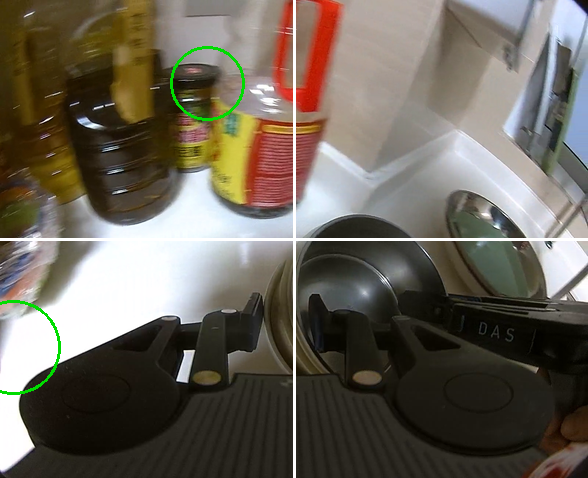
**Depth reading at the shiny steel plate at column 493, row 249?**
33.6 cm

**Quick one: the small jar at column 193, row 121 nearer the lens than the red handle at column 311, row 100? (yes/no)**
no

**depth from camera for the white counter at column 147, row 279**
22.4 cm

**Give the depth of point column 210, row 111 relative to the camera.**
27.2 cm

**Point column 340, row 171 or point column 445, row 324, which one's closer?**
point column 445, row 324

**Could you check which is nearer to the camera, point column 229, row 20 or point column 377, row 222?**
point column 377, row 222

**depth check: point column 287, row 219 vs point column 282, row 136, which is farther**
point column 287, row 219

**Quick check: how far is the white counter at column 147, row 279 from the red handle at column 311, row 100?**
20.6 cm

